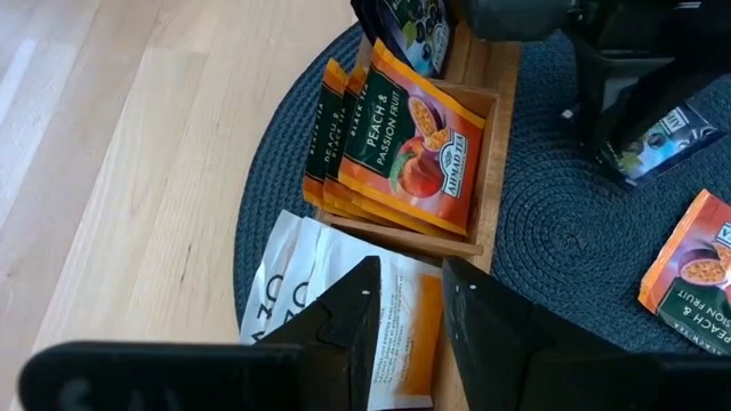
- the white-and-orange sachet at (394, 343) separation from fingertips (cm): 6
